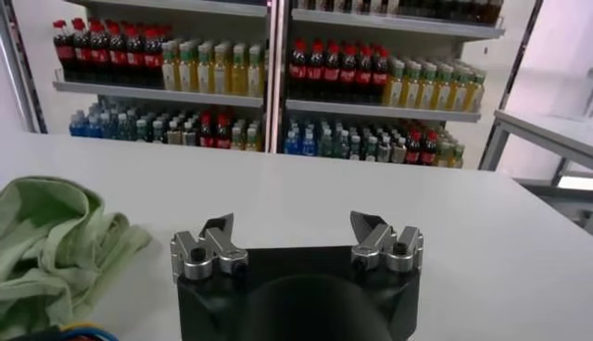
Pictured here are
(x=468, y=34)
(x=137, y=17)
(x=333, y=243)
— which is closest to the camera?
(x=333, y=243)

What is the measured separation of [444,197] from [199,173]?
387 mm

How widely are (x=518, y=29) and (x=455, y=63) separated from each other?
0.887ft

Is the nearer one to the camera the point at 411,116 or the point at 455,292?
the point at 455,292

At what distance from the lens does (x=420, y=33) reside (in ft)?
5.004

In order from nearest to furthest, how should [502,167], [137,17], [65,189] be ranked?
[65,189], [137,17], [502,167]

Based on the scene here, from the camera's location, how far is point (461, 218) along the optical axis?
43.2 cm

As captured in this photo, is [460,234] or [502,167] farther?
[502,167]

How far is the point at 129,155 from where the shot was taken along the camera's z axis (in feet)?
1.705

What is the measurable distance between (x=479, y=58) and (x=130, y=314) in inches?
65.66

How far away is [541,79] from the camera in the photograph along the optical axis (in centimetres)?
192.4

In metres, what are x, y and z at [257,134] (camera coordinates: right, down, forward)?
(-0.197, -0.181, 1.415)

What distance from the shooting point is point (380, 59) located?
129.4 centimetres

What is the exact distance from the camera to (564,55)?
1.863 metres

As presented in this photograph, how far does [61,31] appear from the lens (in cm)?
124.9

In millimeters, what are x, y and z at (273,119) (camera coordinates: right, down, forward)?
(-107, -221, 1252)

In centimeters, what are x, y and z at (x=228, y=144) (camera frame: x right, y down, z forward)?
(-32.8, -13.8, 140.8)

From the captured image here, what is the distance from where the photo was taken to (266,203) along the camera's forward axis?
1.387 feet

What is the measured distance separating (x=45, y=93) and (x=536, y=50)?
2825 millimetres

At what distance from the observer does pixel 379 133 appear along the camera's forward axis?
1501 millimetres

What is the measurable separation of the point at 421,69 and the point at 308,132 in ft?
1.862

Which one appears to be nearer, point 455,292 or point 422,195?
point 455,292

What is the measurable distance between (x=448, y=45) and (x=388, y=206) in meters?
1.472
